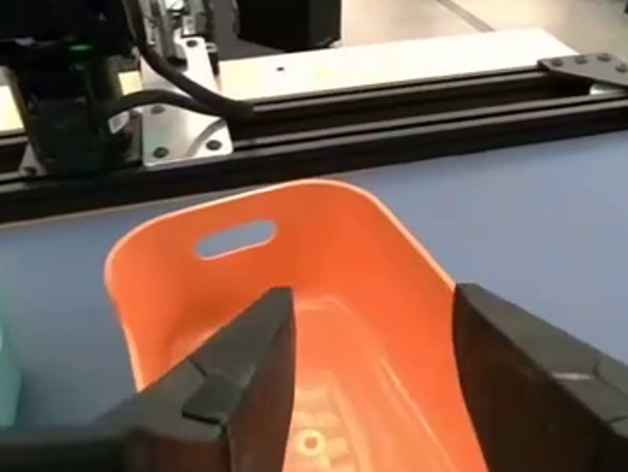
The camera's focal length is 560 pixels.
Less than 13 inches between the lens and the orange plastic tray at (346, 260)?
=> Yep.
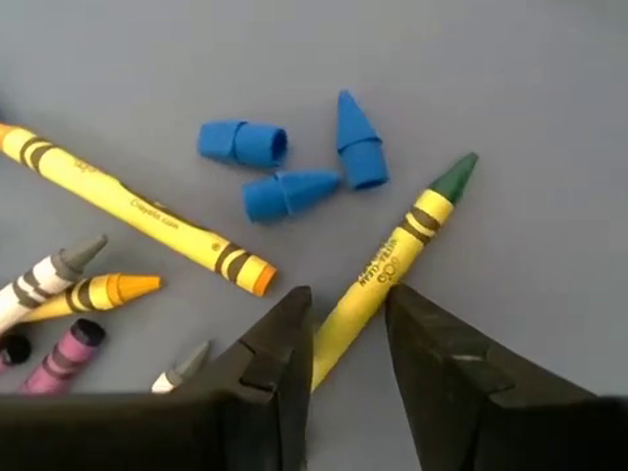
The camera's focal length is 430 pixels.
Less than 7 inches between the lens and the point at (164, 298)?
=> Yep.
